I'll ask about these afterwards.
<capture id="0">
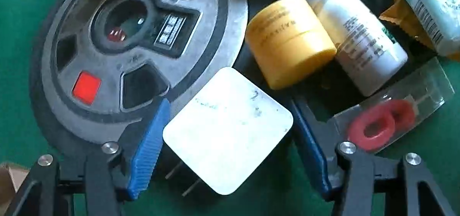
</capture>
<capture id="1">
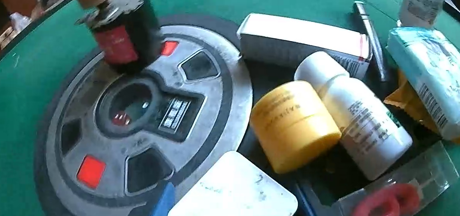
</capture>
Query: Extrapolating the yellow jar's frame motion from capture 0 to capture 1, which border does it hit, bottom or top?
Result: bottom
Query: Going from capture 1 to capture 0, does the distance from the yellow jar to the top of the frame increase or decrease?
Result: decrease
